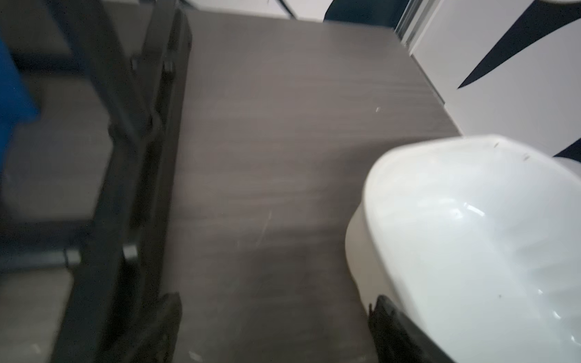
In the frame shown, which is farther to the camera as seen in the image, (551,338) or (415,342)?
(551,338)

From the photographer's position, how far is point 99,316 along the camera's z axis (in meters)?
0.100

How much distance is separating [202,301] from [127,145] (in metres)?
0.102

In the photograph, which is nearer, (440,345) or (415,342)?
(415,342)

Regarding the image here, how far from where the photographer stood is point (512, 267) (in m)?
0.184

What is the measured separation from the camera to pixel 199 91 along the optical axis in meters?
0.232

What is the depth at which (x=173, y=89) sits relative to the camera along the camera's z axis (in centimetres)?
19.6

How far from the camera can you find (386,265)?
0.361 feet

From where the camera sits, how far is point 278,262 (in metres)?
0.163

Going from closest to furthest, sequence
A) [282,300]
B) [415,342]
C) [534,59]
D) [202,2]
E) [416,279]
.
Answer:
[415,342] < [282,300] < [416,279] < [534,59] < [202,2]

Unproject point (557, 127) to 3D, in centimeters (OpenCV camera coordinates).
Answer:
(27.9, -5.4, 25.1)

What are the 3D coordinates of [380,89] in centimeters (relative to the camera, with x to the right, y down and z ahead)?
(11.3, -10.8, 29.2)

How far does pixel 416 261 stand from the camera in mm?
179

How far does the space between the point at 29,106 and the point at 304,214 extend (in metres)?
0.239

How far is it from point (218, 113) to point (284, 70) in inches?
4.09

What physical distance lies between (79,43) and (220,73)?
0.164 meters

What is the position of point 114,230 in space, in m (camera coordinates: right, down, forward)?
(-0.090, 0.023, 0.117)

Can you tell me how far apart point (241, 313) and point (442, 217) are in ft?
0.564

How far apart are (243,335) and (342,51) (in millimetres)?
331

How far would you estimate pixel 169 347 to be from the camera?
0.278ft

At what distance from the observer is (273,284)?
0.155 meters

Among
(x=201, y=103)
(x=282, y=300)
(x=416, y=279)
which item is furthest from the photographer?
(x=201, y=103)
